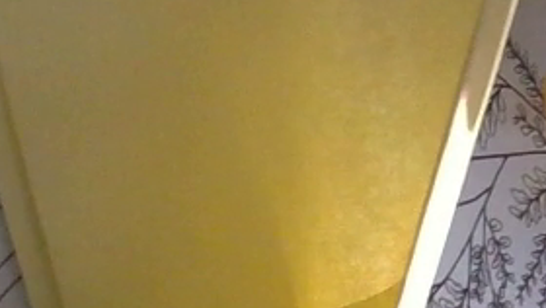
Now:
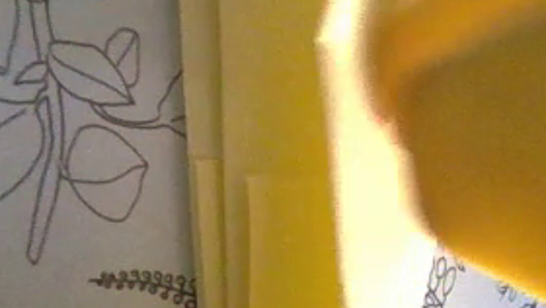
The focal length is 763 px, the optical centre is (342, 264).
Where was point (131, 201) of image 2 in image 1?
out of view
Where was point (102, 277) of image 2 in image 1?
out of view
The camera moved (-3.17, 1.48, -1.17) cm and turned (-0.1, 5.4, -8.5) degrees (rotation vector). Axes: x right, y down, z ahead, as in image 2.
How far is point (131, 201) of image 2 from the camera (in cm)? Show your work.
Match in image 1: out of view, so can't triangulate
Depth by eye ≈ 7.9 cm
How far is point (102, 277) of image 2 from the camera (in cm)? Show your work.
Match in image 1: out of view, so can't triangulate
Depth by eye ≈ 7.7 cm
